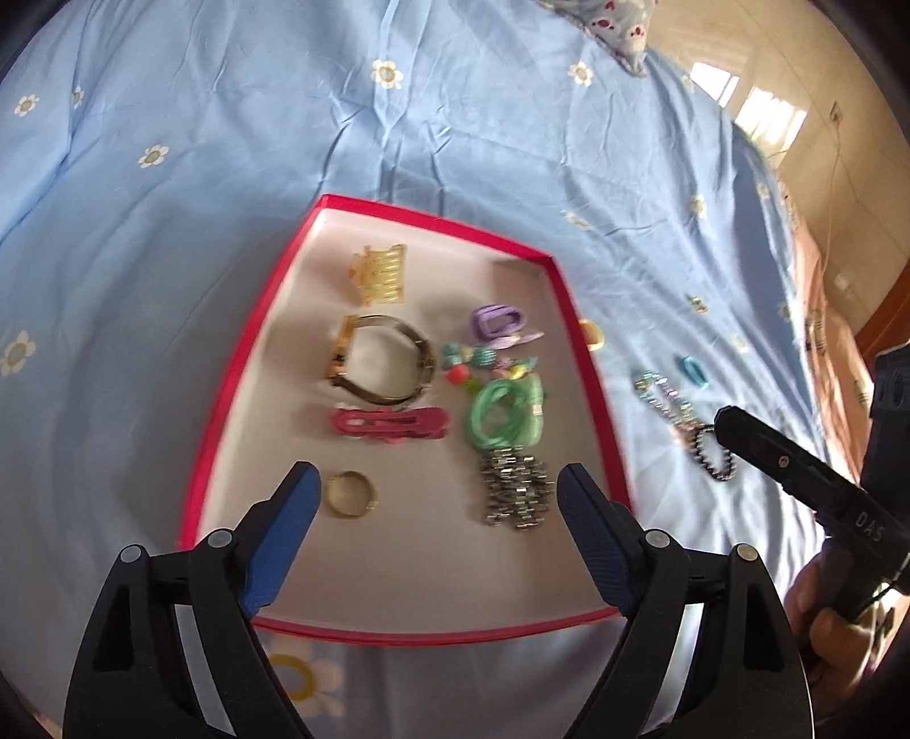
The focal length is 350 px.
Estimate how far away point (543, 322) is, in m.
0.271
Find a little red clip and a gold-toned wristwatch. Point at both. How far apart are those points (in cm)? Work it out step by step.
Little red clip: at (384, 424), depth: about 17.3 cm
Gold-toned wristwatch: at (336, 373), depth: about 16.9 cm
Offset across the image: about 3.5 cm
Depth offset = 17.3 - 16.9 = 0.4 cm
Distance = sqrt(offset across the image^2 + depth offset^2) = sqrt(3.5^2 + 0.4^2) = 3.5 cm
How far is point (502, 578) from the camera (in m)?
0.148
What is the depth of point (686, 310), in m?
0.368
